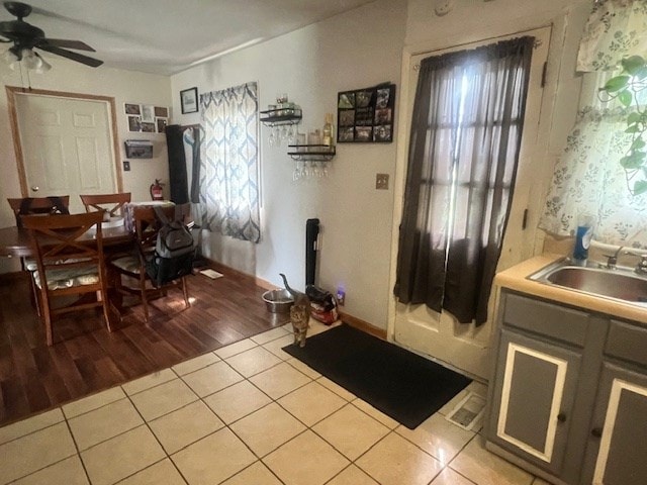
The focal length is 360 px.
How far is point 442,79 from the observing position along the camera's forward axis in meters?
2.18

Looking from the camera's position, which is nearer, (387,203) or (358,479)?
(358,479)

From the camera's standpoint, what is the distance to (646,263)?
1.56 meters

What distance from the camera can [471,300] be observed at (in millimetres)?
2207

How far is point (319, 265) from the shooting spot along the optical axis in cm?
325

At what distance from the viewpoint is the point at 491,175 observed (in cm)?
204

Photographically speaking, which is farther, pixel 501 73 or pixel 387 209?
pixel 387 209

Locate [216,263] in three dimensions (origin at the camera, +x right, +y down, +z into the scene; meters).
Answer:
(-1.32, 0.26, 4.51)

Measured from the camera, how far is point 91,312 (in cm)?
319

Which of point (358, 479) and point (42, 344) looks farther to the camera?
point (42, 344)

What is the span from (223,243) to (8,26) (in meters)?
2.58

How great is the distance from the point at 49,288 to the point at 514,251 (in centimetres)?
306

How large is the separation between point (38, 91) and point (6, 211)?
4.33ft

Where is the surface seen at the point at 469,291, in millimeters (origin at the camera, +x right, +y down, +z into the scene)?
(882, 296, 2199)

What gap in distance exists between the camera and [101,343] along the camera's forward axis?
266cm

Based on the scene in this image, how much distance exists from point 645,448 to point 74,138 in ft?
17.5

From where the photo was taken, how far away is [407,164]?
2.44 m

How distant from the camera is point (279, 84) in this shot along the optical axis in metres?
3.28

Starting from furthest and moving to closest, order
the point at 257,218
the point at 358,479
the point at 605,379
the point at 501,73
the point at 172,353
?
the point at 257,218, the point at 172,353, the point at 501,73, the point at 358,479, the point at 605,379

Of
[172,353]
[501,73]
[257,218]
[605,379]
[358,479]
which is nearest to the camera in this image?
[605,379]

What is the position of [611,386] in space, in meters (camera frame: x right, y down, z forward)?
(1.05, 0.52, 1.33)

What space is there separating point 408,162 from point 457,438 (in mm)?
1626

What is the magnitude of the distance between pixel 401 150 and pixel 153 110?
363cm
